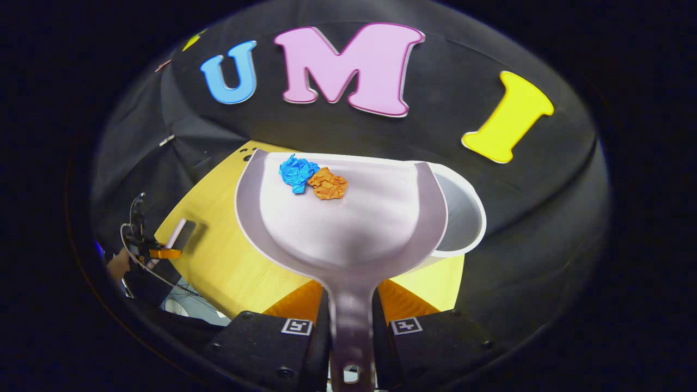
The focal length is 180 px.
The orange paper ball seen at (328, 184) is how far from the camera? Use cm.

19.1 cm

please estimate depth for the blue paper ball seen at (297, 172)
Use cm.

18.9 cm

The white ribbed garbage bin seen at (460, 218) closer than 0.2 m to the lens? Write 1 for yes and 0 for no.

0

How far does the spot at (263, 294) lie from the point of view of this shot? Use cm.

34.6 cm

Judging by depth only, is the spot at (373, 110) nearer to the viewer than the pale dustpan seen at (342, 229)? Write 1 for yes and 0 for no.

0

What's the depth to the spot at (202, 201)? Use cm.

49.8 cm

